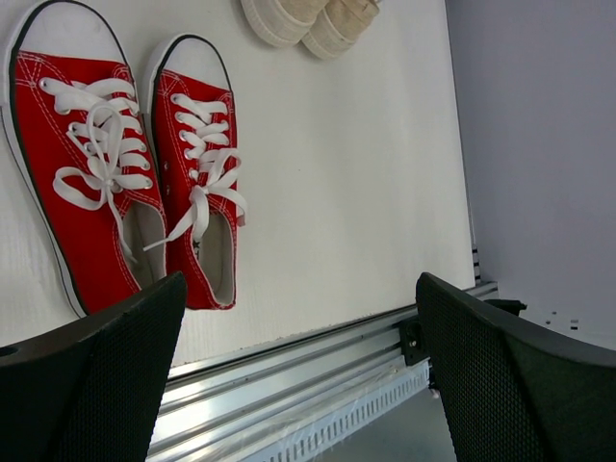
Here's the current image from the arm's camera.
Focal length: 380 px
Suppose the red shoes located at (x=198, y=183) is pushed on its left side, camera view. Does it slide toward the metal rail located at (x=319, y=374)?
yes
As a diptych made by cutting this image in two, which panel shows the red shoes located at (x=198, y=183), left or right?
left
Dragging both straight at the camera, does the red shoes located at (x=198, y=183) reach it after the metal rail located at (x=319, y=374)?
no
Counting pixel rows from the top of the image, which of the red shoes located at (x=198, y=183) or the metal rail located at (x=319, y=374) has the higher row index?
the metal rail
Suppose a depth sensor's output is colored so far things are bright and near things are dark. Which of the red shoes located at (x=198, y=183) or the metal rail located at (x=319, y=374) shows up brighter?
the metal rail
